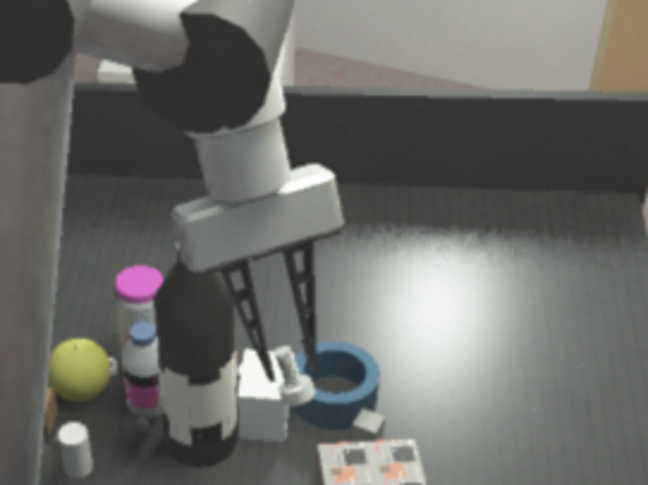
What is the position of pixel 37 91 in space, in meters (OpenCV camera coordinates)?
(-0.211, -0.113, 0.900)

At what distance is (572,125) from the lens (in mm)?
1816

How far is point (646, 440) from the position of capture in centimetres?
151.6

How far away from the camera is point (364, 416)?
4.881ft

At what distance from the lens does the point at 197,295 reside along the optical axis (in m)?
1.297

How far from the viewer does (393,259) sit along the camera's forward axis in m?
1.759

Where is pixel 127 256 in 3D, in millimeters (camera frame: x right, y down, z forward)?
(-279, 19, 1749)

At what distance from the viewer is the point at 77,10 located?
835 mm

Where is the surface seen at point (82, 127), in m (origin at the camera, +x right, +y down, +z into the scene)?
(-0.363, -0.176, 1.842)

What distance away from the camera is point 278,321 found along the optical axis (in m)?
1.654

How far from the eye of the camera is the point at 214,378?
4.469 feet

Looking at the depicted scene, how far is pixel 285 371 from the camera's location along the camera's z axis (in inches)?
42.97
